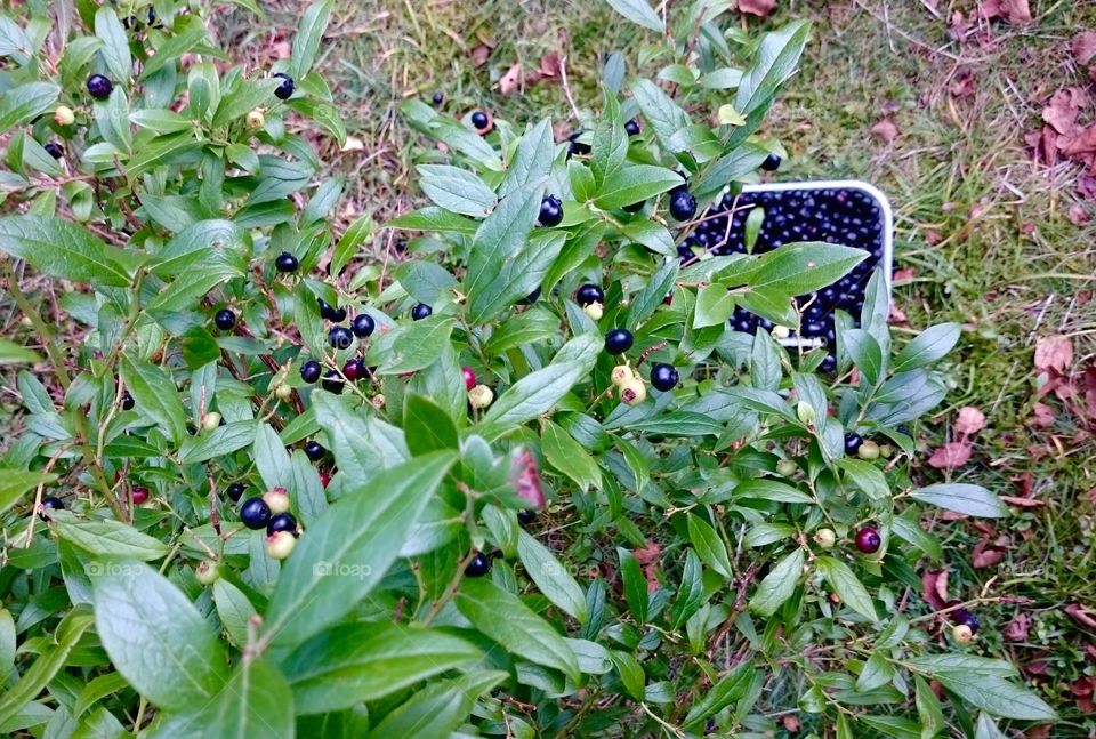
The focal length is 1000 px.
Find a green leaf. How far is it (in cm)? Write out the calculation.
Pixel: (352, 548)
Opposite edges: (270, 637), (438, 452)
Apparent size = √((438 − 270)² + (637 − 452)²) = 250 px
Physical size ≈ 7.5 cm
Distance = focal length × physical size / apparent size = 1000 × 7.5 / 250 = 30.0 cm
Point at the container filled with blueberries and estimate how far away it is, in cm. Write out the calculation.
Pixel: (795, 226)
Opposite edges: (696, 229), (891, 256)
Apparent size = √((891 − 696)² + (256 − 229)²) = 197 px
Physical size ≈ 15.3 cm
Distance = focal length × physical size / apparent size = 1000 × 15.3 / 197 = 77.7 cm
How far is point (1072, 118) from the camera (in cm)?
83.1
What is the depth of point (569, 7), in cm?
90.9
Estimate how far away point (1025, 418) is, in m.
0.785
